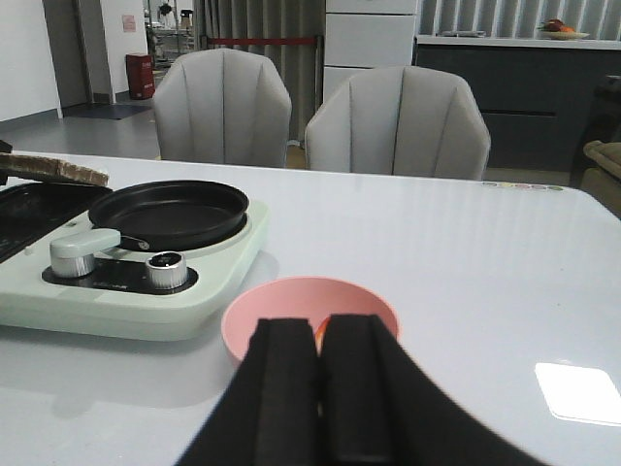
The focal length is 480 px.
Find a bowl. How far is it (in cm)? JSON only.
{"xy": [313, 298], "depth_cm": 41.3}
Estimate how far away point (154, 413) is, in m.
0.349
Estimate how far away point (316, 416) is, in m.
0.081
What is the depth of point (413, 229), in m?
0.670
